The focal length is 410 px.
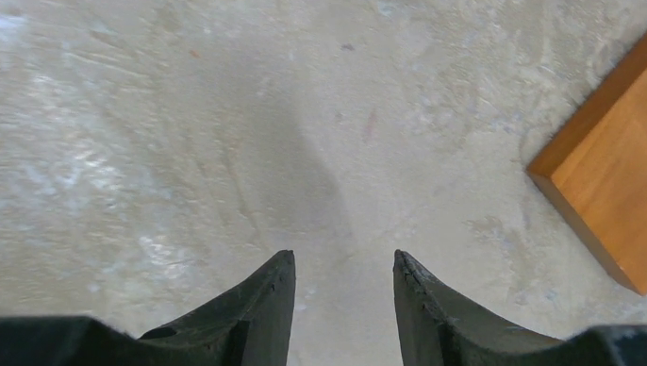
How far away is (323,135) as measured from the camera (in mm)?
186

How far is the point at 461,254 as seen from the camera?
22.1 cm

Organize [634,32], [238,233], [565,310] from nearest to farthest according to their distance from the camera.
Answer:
[238,233], [634,32], [565,310]

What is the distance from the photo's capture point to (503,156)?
211 mm

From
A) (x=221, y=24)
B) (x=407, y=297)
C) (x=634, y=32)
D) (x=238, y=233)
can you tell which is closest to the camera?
(x=407, y=297)

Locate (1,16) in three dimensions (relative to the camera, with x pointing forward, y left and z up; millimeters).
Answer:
(149, 111, 58)

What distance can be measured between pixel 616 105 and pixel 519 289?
115 millimetres

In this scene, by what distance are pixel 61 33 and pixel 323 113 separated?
4.01 inches

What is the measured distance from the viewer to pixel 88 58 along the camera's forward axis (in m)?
0.158

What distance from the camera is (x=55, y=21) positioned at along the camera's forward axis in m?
0.153

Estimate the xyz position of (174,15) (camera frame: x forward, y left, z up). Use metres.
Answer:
(0.161, 0.057, 0.064)

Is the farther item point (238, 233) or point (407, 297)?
point (238, 233)

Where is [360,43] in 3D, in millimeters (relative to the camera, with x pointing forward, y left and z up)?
(179, -17, 61)

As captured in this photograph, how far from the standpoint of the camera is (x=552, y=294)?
24.6 cm

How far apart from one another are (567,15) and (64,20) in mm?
223

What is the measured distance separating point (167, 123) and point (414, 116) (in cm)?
10.9

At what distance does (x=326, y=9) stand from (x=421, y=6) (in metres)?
0.044

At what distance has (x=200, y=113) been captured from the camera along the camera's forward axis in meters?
0.172

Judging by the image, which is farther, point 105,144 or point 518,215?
point 518,215

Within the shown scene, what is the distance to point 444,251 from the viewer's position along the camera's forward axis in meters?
0.218

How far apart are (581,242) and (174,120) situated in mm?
239

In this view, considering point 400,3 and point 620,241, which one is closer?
point 400,3

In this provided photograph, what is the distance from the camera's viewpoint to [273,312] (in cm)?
9.5
